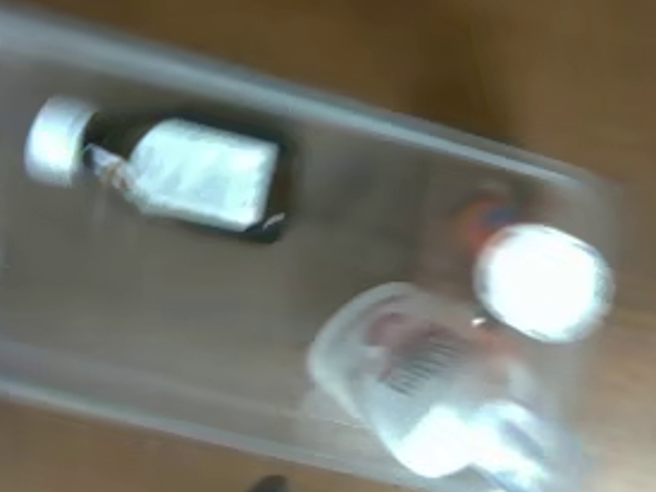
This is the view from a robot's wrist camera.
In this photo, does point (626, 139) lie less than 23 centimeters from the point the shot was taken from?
No.

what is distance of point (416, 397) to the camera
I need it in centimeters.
29.7

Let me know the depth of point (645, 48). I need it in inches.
13.8

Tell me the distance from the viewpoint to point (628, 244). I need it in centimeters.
36.6

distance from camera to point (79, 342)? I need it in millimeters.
406

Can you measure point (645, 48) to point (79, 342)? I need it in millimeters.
311

